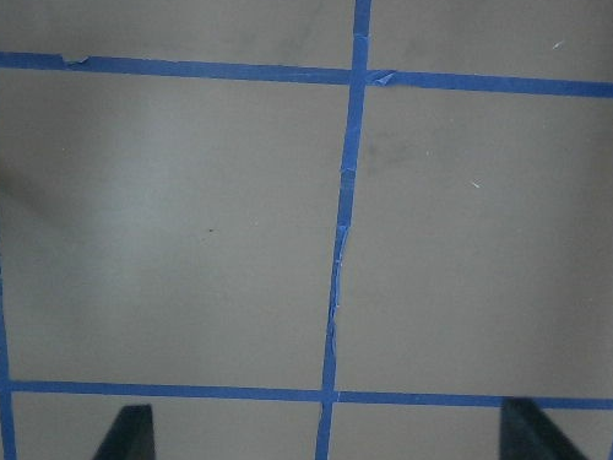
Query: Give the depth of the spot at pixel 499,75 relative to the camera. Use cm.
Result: about 37.1 centimetres
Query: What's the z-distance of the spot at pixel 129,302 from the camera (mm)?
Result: about 403 millimetres
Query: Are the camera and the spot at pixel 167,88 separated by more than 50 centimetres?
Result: no
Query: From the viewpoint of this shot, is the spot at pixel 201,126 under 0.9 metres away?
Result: yes
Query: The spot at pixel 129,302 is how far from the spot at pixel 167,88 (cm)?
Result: about 15.3 centimetres
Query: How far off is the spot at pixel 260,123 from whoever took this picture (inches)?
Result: about 14.6 inches
